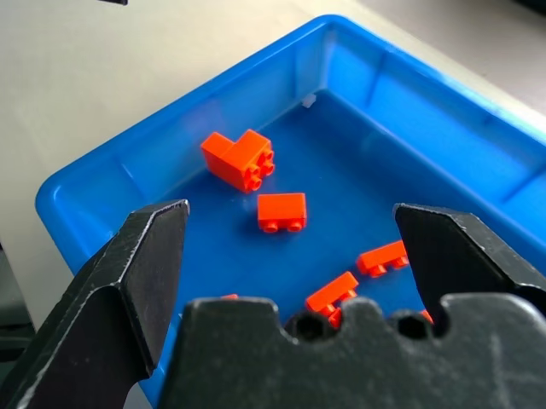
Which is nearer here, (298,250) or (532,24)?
(298,250)

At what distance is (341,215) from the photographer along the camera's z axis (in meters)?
0.229

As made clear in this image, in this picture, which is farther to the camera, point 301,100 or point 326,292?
point 301,100

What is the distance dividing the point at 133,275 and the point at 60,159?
0.838ft

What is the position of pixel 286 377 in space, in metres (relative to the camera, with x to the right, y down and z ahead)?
(0.002, 0.022, 0.042)

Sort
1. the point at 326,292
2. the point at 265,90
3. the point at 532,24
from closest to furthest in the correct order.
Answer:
the point at 326,292 < the point at 265,90 < the point at 532,24

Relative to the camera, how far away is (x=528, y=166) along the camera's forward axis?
19.2 cm

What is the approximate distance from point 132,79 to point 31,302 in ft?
0.684

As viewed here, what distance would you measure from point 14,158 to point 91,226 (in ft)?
0.446

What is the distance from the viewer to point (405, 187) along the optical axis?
0.774 feet

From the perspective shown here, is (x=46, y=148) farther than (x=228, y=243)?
Yes

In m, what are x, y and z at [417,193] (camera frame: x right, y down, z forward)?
(0.103, -0.007, 0.233)

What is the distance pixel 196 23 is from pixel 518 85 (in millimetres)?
312

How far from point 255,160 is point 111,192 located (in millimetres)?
91

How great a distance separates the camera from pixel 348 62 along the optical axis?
0.249m

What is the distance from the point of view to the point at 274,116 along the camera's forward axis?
0.868 ft

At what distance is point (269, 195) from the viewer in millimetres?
220

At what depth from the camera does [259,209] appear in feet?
0.707

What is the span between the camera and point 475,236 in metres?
0.068

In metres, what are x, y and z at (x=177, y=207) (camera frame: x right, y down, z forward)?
(-0.025, 0.001, 0.092)

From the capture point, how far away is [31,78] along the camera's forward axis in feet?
1.061

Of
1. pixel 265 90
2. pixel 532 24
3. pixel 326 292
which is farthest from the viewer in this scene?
pixel 532 24

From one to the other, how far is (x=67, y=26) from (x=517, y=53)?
45.7 centimetres
